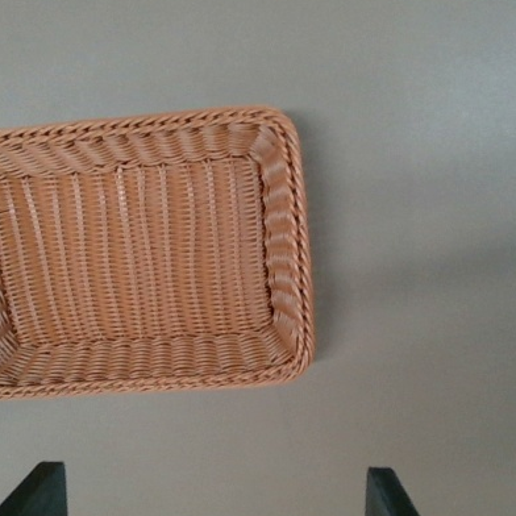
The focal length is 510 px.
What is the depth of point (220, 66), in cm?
47.3
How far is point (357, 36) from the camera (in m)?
0.463
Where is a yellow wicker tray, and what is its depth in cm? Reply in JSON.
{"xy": [117, 253], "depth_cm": 51.0}
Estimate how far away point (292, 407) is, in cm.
54.6
